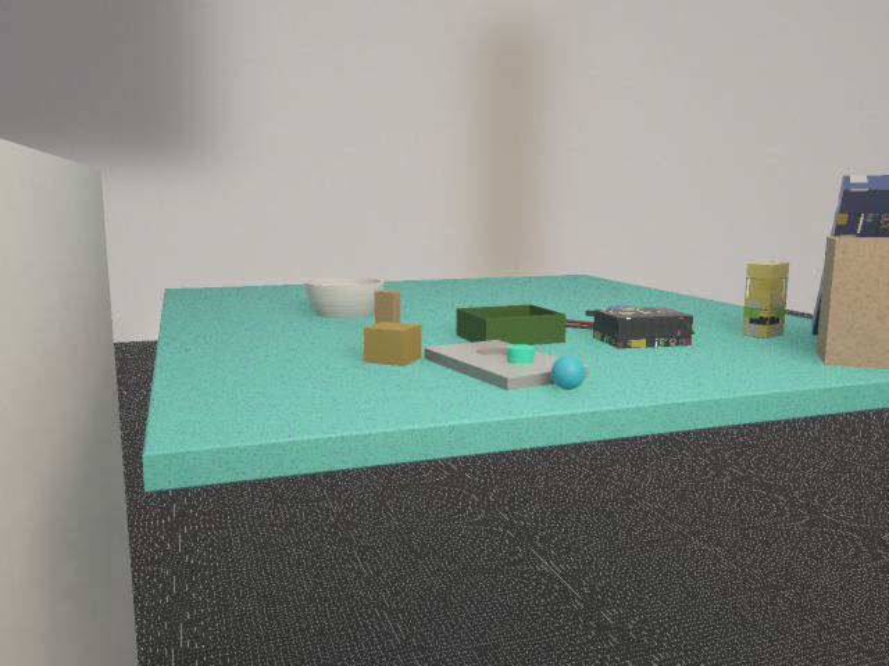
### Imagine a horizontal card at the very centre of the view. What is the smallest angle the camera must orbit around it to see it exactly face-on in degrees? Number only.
80

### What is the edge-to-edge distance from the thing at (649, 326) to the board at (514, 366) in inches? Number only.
5.0

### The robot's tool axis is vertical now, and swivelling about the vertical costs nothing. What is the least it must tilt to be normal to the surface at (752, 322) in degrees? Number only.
90

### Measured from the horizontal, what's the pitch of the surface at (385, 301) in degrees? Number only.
90

